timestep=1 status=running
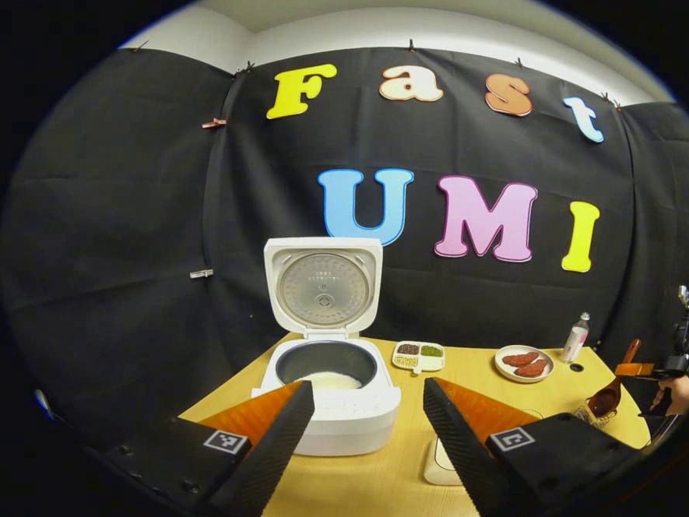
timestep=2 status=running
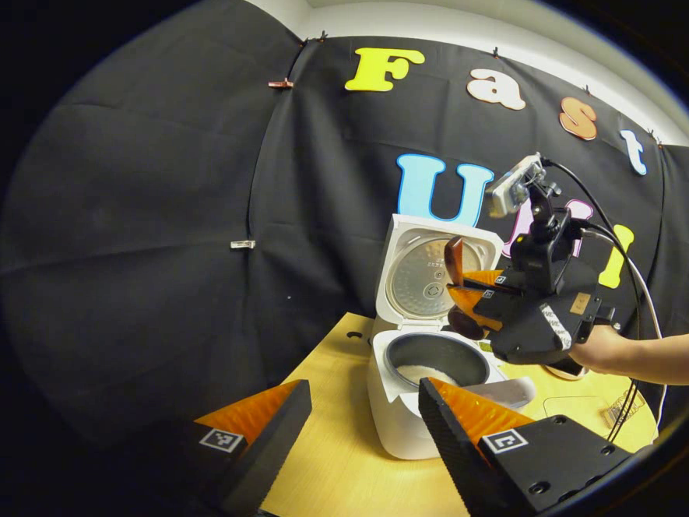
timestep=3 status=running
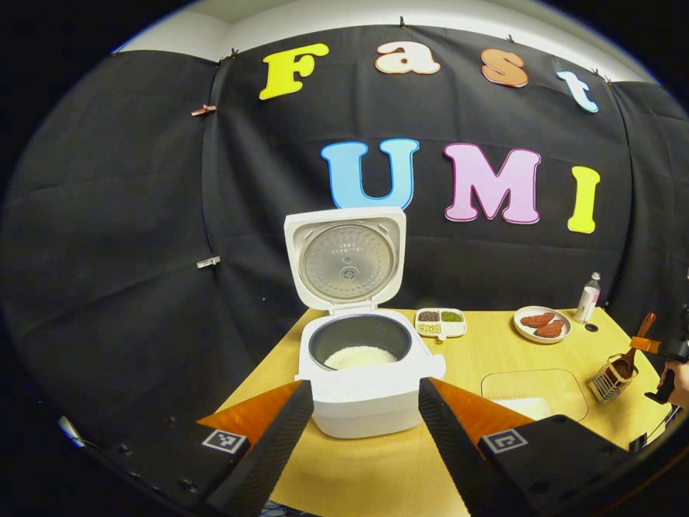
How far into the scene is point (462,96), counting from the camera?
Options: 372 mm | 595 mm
595 mm

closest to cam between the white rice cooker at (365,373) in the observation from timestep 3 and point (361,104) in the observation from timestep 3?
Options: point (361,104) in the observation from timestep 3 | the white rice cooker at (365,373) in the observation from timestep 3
the white rice cooker at (365,373) in the observation from timestep 3

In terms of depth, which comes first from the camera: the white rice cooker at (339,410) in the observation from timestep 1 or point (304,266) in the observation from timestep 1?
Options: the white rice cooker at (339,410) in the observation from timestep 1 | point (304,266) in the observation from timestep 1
the white rice cooker at (339,410) in the observation from timestep 1

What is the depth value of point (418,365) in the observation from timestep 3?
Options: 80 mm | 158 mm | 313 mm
313 mm

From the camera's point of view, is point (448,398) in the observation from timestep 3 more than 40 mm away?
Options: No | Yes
Yes

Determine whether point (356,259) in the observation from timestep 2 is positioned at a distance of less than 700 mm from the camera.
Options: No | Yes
No

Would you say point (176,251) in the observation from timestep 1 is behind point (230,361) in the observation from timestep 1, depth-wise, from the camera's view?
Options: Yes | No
No

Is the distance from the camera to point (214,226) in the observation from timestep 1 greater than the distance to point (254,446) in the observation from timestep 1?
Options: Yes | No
Yes

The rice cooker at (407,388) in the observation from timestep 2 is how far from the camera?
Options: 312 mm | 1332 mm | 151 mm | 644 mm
312 mm

